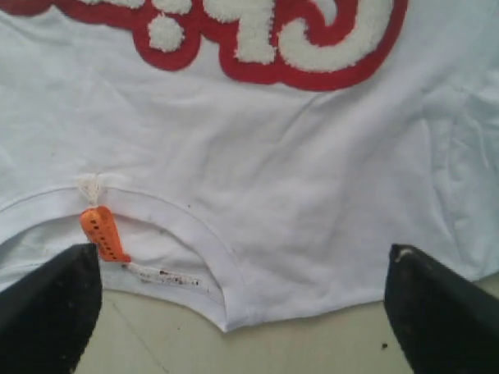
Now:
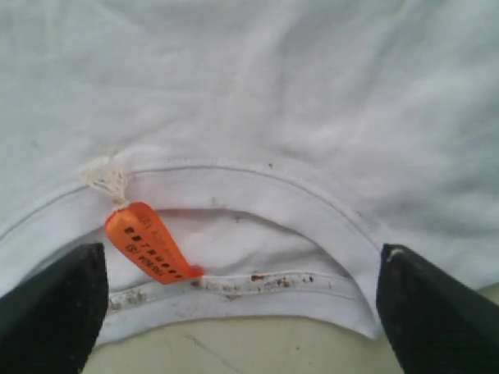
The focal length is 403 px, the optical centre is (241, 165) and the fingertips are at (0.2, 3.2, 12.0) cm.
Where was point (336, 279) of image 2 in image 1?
[212, 287]
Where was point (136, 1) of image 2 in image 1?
[137, 95]
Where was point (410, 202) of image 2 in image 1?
[264, 251]
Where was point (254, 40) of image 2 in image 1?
[196, 135]
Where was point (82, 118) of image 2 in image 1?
[86, 148]
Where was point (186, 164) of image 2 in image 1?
[139, 191]
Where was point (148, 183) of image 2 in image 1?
[113, 196]
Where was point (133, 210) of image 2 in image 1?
[99, 210]
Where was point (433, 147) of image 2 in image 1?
[282, 222]
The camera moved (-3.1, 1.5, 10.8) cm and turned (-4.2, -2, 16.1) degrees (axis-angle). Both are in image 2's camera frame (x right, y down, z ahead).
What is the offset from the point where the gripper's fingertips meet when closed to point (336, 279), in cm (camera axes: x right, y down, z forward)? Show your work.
Same point in image 1: (212, 287)
Lens distortion: small
Without the rotation = (212, 287) rotated by (4.2, 2, -16.1) degrees = (257, 257)
Disparity in x = 257 − 336 = -79 px
Pixels from centre = 257 − 241 = 16 px
Depth = (focal length × move right − pixels from centre × move ahead) ÷ disparity = (403 × (-3.1) − 16 × 10.8) ÷ (-79) = (-1249.3 − 172.8) ÷ (-79) = -1422.1 ÷ (-79) = 18.0 cm
Right of the camera = (x − centre x) × depth ÷ focal length = (336 − 241) × 18.0 ÷ 403 = 4.2 cm
Down from the camera = (y − centre y) × depth ÷ focal length = (279 − 165) × 18.0 ÷ 403 = 5.1 cm
Offset = (right, down, depth) − fingertips = (4.2, 5.1, 18.0) − (0.2, 3.2, 12.0) = (4.0, 1.9, 6.0) cm
Would the fingertips close on that exact spot? no
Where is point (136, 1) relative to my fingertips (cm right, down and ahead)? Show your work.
Same point in image 1: (137, 95)
Lens distortion: small
Without the rotation = (137, 95) rotated by (4.2, 2, -16.1) degrees = (131, 95)
Disparity in y = 95 − 1 = 94 px
Pixels from centre = 95 − 165 = -70 px
Depth = (focal length × move down − pixels from centre × move ahead) ÷ disparity = (403 × 1.5 − (-70) × 10.8) ÷ 94 = (604.5 − (-756)) ÷ 94 = 1360.5 ÷ 94 = 14.5 cm
Right of the camera = (x − centre x) × depth ÷ focal length = (136 − 241) × 14.5 ÷ 403 = -3.8 cm
Down from the camera = (y − centre y) × depth ÷ focal length = (1 − 165) × 14.5 ÷ 403 = -5.9 cm
Offset = (right, down, depth) − fingertips = (-3.8, -5.9, 14.5) − (0.2, 3.2, 12.0) = (-4.0, -9.1, 2.5) cm
Would the fingertips close on that exact spot? no
